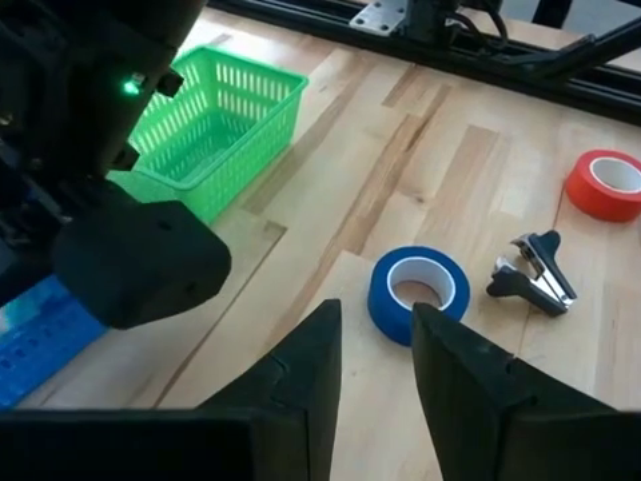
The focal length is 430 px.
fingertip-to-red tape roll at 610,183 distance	333 mm
